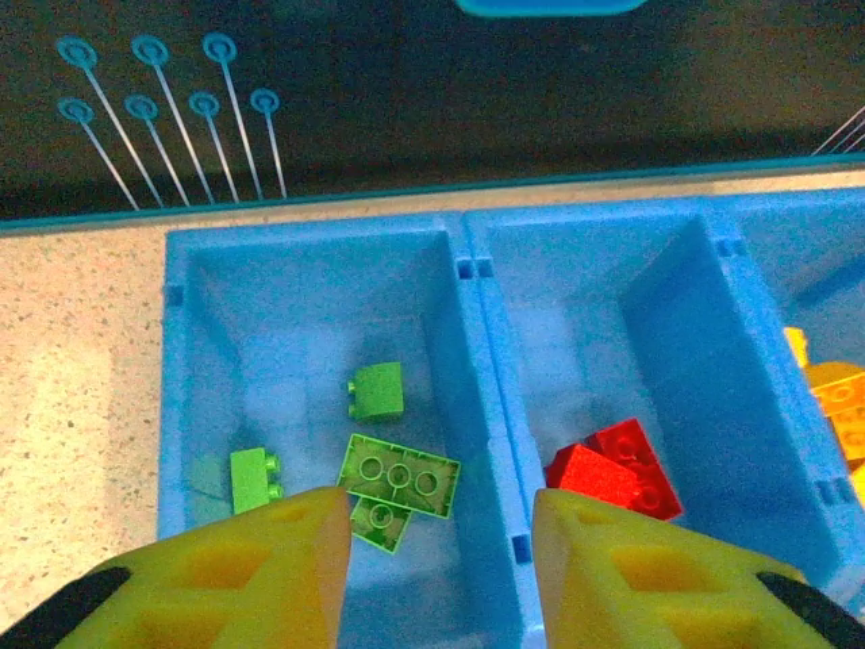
Tell me the actual length of the green brick @ x=385, y=472.
(A) 60.7 centimetres
(B) 6.6 centimetres
(C) 29.0 centimetres
(D) 13.8 centimetres
(B) 6.6 centimetres
The green brick @ x=385, y=472 — how wide is it in reality?
(A) 3.1 centimetres
(B) 13.8 centimetres
(C) 6.6 centimetres
(A) 3.1 centimetres
what's the real distance the green lego @ x=376, y=384 to the bright blue plastic tray @ x=542, y=325
(A) 13.4 centimetres
(B) 22.4 centimetres
(C) 8.0 centimetres
(D) 37.5 centimetres
(A) 13.4 centimetres
I need to know which is nearer the camera, the bright blue plastic tray @ x=542, y=325 or the green lego @ x=376, y=384.
(A) the green lego
(B) the bright blue plastic tray
(A) the green lego
